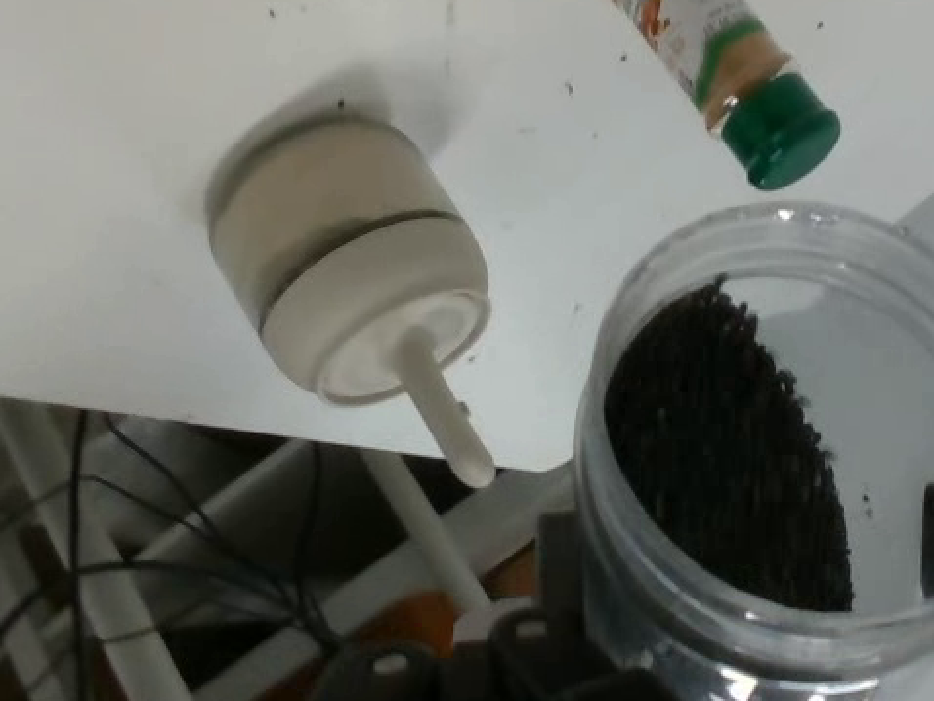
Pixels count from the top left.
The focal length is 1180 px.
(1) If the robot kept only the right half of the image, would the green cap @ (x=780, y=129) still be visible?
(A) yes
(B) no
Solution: A
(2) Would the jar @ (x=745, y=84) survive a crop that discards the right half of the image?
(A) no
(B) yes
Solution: A
